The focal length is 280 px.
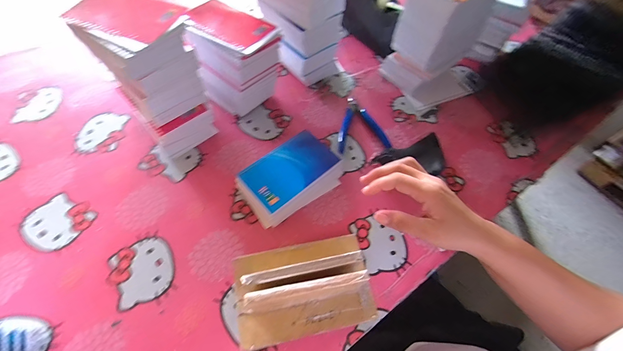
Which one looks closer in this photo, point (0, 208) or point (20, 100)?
point (0, 208)

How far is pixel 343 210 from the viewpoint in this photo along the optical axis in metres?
0.408

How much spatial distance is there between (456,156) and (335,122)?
208 mm

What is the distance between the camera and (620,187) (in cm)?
135.6

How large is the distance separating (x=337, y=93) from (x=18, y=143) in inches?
20.55

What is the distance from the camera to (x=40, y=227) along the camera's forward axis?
14.64 inches

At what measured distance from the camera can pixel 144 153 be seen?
1.445 feet

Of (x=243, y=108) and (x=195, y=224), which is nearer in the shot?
(x=195, y=224)

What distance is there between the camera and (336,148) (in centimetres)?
45.8

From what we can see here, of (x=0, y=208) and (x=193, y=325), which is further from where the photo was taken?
(x=0, y=208)

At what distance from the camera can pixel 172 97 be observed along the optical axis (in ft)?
1.231

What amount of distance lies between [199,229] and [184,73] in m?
0.207

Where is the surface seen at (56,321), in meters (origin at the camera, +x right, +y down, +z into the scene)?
(-0.290, 0.166, 0.320)

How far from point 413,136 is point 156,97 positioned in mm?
398

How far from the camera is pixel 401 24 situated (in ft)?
1.544

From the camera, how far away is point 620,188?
4.467 ft

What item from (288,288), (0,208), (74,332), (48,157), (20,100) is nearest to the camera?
(288,288)

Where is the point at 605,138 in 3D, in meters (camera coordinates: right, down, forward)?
(1.398, -0.177, 1.337)

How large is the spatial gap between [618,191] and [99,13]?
6.697ft

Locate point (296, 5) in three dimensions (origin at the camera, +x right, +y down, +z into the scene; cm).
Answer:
(-2.3, -25.6, 42.4)

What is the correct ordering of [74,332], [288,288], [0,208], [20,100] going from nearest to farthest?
[288,288] → [74,332] → [0,208] → [20,100]

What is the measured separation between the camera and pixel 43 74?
51.6 cm

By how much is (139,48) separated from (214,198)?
203mm
